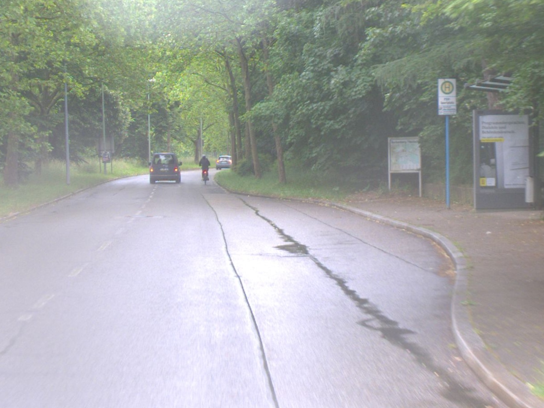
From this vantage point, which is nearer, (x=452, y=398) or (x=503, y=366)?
(x=452, y=398)

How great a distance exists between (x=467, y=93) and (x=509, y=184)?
3506 millimetres

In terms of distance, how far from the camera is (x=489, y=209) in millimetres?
36564

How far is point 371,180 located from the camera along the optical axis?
54.9 m

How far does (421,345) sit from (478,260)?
8.69 meters

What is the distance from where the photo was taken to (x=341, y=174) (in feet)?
205

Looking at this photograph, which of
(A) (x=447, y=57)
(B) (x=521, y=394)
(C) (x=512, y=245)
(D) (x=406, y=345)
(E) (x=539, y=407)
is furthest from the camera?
(A) (x=447, y=57)

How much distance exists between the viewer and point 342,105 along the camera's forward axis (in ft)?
171

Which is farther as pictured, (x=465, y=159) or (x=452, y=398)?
(x=465, y=159)

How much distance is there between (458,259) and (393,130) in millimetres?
28522

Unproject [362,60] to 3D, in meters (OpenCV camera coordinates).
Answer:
(3.05, -4.79, 52.45)

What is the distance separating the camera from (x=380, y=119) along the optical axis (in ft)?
170

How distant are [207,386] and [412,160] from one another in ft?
131

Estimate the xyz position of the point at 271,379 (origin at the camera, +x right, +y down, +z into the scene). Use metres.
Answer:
(0.00, 1.25, 11.21)

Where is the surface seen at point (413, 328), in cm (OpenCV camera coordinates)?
(132, 116, 1462)

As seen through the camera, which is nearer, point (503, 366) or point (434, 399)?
point (434, 399)

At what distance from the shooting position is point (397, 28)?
43.0 metres

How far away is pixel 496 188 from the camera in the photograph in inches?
1441

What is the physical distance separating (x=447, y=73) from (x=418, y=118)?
10.1 ft

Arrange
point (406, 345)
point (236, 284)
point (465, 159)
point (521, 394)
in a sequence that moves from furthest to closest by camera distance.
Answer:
point (465, 159) > point (236, 284) > point (406, 345) > point (521, 394)

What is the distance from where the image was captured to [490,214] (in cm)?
3471

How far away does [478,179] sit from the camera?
143 feet

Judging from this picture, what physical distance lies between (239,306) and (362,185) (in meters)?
38.2
